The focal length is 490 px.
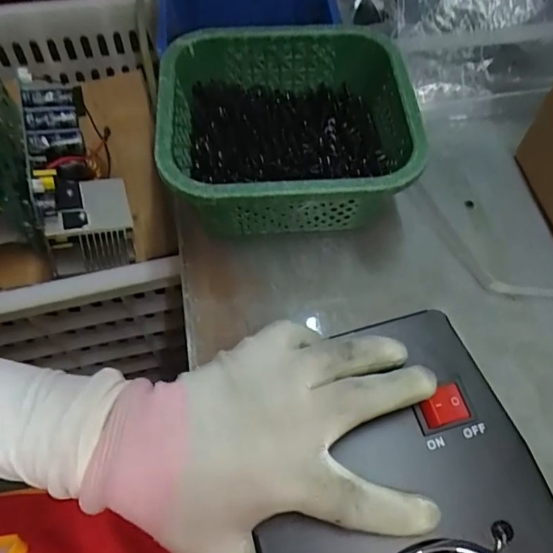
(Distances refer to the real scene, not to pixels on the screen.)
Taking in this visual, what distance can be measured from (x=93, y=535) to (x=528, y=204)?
16.62 inches

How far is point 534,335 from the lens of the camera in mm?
322

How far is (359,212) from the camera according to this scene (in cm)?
35.5

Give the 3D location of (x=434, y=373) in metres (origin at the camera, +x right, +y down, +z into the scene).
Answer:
(0.088, 0.054, 0.270)

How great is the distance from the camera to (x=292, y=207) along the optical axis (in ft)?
1.053

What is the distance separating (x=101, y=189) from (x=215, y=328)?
19.7 cm

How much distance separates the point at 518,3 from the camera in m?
0.372

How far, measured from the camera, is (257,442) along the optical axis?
22.9cm

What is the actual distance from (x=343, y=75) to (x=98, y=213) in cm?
24.5

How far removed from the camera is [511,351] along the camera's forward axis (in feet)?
1.041

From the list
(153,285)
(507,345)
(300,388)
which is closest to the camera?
(300,388)

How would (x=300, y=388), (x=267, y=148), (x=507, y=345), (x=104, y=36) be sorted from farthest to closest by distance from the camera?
(x=104, y=36) > (x=267, y=148) > (x=507, y=345) > (x=300, y=388)

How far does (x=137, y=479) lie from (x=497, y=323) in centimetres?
24.4

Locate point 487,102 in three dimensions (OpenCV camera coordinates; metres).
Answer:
(0.177, -0.146, 0.411)

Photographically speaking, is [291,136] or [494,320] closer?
[494,320]

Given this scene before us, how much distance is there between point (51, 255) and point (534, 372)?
39.7 cm

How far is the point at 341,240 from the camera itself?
14.25 inches

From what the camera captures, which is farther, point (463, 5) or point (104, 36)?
point (104, 36)

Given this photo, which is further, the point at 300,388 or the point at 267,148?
the point at 267,148

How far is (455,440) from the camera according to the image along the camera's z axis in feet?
0.843

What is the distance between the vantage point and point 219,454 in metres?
0.226

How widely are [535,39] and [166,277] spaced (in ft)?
1.181

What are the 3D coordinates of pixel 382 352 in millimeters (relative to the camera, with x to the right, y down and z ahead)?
(57, 41, 261)
